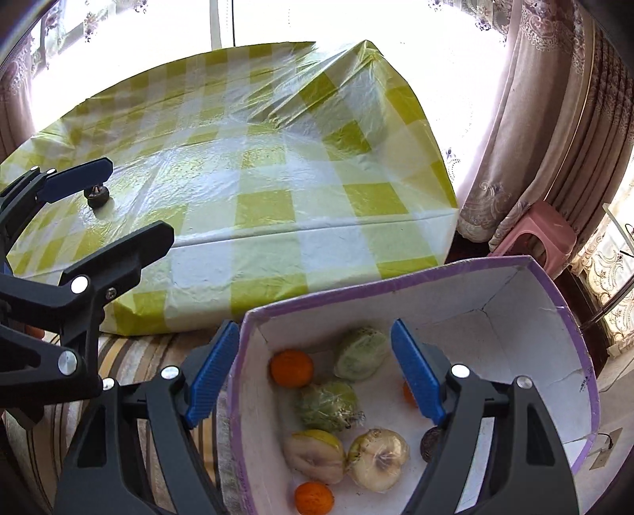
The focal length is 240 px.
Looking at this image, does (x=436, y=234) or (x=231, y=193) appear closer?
(x=436, y=234)

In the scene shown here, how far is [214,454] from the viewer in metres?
0.114

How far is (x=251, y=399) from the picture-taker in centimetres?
15.1

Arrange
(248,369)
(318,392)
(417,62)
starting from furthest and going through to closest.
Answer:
(417,62) → (318,392) → (248,369)

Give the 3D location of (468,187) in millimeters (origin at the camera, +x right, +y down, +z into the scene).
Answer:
(682, -330, 898)

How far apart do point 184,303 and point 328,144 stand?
0.273 meters

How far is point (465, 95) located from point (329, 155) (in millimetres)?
790

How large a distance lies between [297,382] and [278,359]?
0.095 feet

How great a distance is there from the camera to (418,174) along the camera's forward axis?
251mm

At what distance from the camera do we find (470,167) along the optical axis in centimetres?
85.8

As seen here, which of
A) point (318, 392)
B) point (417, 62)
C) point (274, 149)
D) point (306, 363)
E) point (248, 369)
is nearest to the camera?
point (248, 369)

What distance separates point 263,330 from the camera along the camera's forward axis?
18.1cm

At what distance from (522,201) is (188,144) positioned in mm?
1111

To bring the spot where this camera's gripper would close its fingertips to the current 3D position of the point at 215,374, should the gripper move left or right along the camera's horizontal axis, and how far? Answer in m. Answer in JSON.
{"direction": "left", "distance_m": 0.040}

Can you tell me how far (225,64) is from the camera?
433mm

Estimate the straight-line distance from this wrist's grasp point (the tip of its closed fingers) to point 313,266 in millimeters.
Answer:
68

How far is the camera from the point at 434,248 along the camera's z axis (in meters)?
0.204

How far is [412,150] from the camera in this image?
0.248m

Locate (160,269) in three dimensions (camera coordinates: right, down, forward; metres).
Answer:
(-0.136, 0.008, 0.184)

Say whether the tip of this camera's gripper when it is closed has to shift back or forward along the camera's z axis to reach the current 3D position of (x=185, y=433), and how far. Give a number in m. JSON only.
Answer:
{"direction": "back", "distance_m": 0.081}

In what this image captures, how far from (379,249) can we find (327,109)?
0.804 feet

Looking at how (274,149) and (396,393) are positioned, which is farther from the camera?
(274,149)

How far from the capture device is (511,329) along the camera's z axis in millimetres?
230

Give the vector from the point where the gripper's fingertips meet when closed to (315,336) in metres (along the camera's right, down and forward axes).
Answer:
(-0.001, 0.032, 0.087)

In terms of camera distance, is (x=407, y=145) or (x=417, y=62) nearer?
(x=407, y=145)

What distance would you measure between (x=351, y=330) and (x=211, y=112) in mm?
501

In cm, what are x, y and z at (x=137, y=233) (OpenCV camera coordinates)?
(-7.2, -1.1, 7.9)
